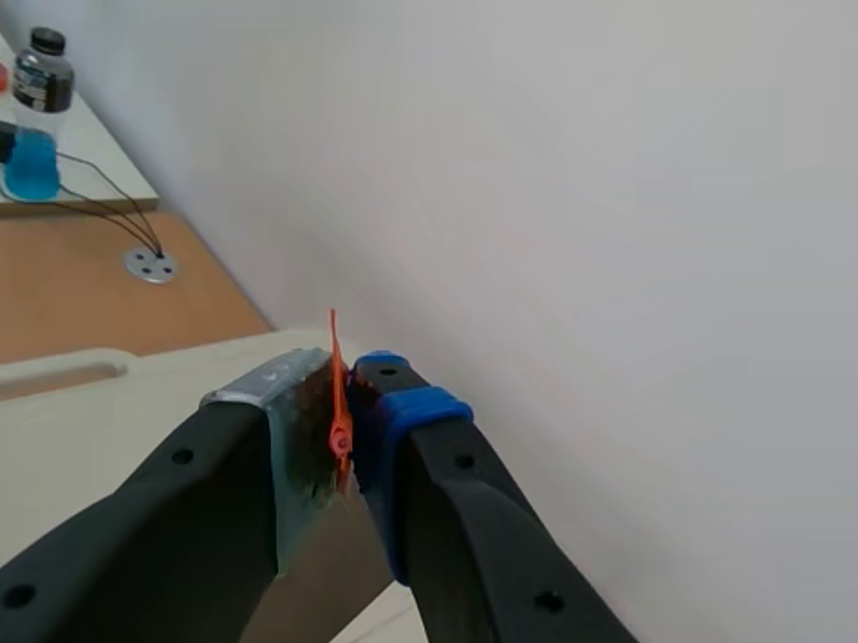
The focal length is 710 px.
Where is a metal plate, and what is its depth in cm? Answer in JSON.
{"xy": [143, 264], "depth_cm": 96.0}
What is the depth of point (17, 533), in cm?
41.0
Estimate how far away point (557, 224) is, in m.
0.655
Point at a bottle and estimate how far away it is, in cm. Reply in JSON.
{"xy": [44, 74], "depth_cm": 84.1}
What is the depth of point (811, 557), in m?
0.565
